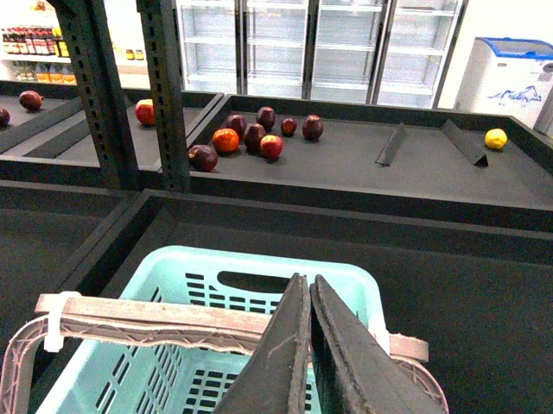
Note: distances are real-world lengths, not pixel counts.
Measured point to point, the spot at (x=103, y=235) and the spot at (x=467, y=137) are 1228 mm apart.
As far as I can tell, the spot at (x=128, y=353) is 363 mm from the camera.
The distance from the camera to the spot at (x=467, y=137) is 1251 mm.
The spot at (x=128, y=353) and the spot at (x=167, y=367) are 105 mm apart.
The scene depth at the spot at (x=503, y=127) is 1394 mm.
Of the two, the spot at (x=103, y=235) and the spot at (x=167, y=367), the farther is the spot at (x=103, y=235).
